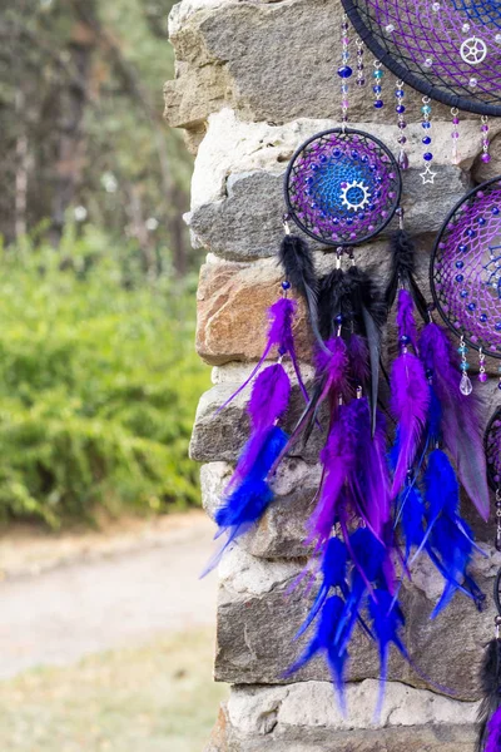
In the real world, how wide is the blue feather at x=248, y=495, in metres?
~0.029m
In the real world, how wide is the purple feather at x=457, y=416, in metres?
~0.028m
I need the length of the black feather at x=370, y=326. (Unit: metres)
~0.118m
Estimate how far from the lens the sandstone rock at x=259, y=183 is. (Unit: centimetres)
~104.2cm
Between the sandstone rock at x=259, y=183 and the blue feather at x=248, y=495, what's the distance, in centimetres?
~22.8cm
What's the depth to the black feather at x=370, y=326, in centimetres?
~101.4cm
